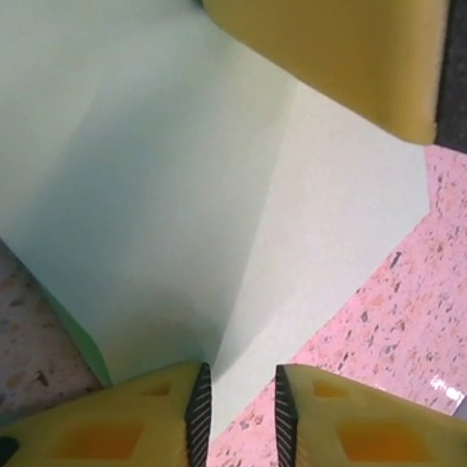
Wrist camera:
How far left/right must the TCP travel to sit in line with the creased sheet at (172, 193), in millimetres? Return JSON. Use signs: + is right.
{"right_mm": -12}
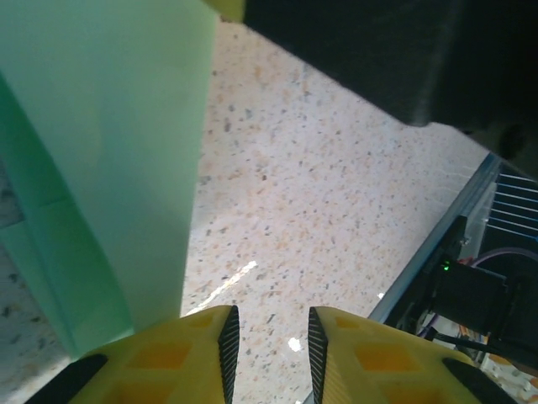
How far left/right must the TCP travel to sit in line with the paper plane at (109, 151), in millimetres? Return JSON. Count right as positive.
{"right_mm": -41}
